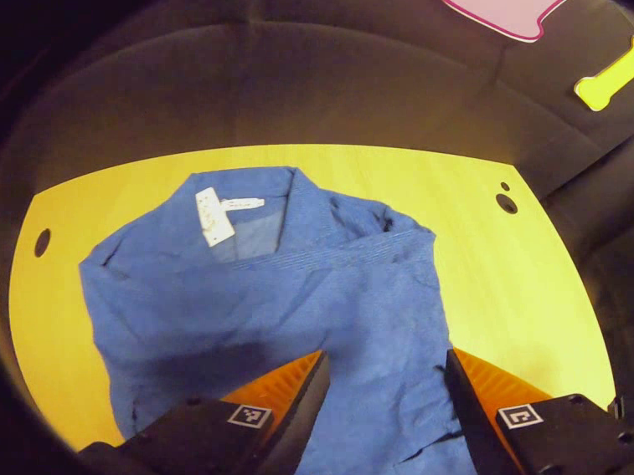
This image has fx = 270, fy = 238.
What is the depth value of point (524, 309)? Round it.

30cm.

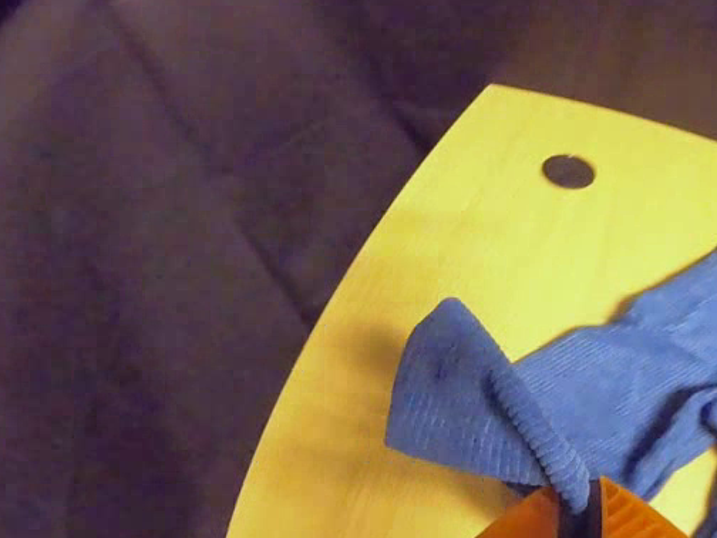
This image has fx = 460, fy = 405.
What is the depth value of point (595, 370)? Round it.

27cm.

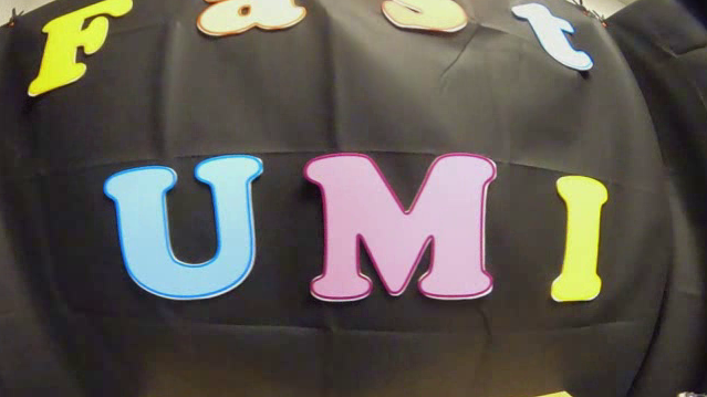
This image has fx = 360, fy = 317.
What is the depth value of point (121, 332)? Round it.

60cm.

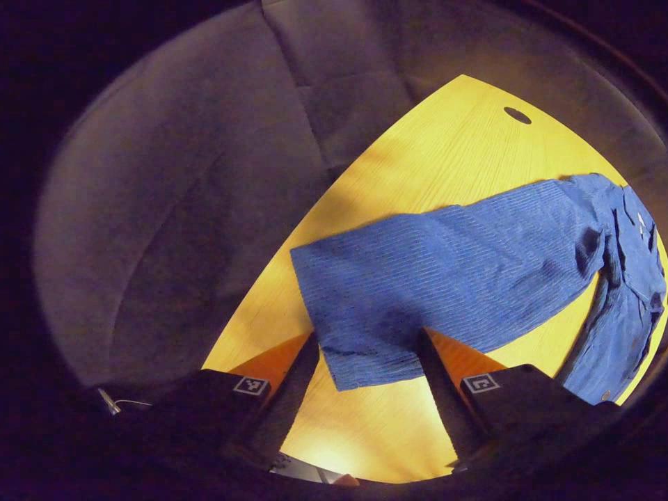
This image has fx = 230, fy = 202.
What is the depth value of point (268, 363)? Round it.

11cm.

